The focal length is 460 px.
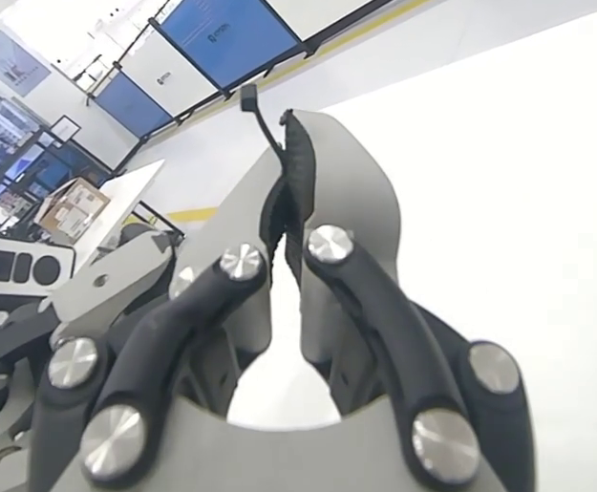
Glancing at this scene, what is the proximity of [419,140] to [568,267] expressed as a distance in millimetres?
232

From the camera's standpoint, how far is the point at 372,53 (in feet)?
7.483

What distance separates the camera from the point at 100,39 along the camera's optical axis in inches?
199.01

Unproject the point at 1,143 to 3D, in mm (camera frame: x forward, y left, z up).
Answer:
(4308, 3081, 1072)

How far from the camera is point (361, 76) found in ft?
7.262

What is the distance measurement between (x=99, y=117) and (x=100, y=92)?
0.314 metres

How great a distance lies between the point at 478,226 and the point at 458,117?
15.6cm

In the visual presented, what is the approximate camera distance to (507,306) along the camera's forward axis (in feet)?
1.013

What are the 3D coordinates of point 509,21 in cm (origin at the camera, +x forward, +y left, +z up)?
(160.2, -86.8, 90.7)

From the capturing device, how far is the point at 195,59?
3.729 m

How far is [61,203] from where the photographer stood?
1.676 metres

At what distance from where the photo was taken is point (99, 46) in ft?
16.713

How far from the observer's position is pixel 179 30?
3483mm

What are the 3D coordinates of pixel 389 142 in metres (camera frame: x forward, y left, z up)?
(0.518, -0.115, 0.129)

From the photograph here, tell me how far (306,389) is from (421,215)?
0.185 metres

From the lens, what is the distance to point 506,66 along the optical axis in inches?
17.24
